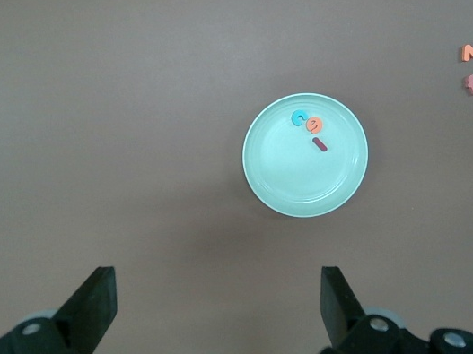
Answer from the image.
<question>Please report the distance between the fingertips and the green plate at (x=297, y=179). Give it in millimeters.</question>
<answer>approx 414 millimeters</answer>
